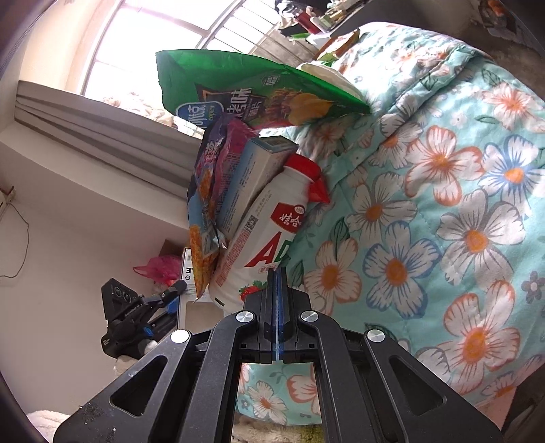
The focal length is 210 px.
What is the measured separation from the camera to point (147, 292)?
4.361ft

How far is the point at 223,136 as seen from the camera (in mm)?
215

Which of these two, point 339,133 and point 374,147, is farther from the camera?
point 339,133

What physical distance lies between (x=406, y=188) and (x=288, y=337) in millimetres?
164

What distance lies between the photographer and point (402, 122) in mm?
180

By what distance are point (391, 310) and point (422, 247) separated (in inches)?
2.18

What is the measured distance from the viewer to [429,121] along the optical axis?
0.153m

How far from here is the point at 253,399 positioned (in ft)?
0.693

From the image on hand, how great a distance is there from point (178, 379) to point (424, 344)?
15.7cm

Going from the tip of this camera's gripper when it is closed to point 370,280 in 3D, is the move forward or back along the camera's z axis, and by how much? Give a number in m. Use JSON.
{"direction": "forward", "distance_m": 0.037}

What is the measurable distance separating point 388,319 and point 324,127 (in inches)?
10.31

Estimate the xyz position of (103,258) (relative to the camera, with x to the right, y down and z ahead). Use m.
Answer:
(-1.239, 0.239, 1.082)

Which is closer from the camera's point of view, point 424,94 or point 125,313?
point 424,94

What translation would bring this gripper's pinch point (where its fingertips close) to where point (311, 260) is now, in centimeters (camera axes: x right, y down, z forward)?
(3.5, 0.4, 10.1)

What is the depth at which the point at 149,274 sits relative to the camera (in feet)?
4.088

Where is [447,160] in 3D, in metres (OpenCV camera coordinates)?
(0.147, -0.056, 0.132)

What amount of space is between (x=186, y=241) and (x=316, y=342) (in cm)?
142.5

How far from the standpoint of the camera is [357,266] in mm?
182

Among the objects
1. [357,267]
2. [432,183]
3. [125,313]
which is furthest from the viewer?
[125,313]

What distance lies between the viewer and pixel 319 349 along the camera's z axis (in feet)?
0.198

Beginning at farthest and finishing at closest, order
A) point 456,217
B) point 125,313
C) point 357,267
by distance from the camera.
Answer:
point 125,313, point 357,267, point 456,217

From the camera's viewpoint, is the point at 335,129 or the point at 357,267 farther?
the point at 335,129

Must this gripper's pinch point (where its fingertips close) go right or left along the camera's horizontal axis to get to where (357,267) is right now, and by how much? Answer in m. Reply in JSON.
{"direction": "right", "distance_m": 0.072}

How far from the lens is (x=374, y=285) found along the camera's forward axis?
16.1cm

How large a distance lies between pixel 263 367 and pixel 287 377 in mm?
41

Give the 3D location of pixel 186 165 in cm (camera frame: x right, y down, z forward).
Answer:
(-66.1, -42.2, 135.9)

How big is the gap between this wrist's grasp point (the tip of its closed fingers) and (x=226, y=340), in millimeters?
69
